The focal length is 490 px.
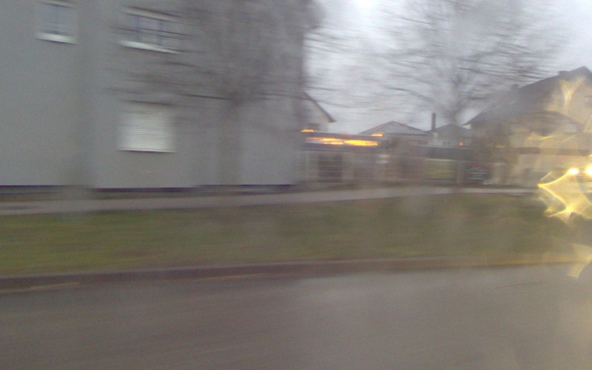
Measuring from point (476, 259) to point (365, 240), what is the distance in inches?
72.7

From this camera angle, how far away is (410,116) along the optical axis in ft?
44.6

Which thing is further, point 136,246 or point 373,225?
point 373,225

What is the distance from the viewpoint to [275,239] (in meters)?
8.22

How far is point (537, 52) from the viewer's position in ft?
38.2

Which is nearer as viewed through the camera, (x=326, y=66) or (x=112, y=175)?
(x=326, y=66)

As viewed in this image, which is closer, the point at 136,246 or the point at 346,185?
the point at 136,246

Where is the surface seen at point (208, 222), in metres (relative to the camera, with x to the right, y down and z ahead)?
(-1.70, 0.69, 9.47)

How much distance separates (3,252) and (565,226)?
34.7 feet

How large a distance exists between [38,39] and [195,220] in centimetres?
808

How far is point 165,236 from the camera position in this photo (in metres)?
8.20

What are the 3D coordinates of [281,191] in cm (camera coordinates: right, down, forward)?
(-52, 20, 1680)

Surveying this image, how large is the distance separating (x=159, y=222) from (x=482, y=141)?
1699 centimetres

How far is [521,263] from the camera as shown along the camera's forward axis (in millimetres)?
7606

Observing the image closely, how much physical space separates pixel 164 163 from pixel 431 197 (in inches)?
323

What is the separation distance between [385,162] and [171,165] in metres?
8.73

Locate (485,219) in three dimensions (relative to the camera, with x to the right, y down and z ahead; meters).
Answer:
(4.30, 0.74, 11.06)

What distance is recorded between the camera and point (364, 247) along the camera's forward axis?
801cm

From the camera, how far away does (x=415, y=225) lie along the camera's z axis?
9.88 meters

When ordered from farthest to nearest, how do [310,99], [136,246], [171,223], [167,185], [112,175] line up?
[167,185], [112,175], [310,99], [171,223], [136,246]

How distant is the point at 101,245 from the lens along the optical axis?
7.55 metres

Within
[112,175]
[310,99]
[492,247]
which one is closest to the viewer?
[492,247]

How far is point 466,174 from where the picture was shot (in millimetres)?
22066
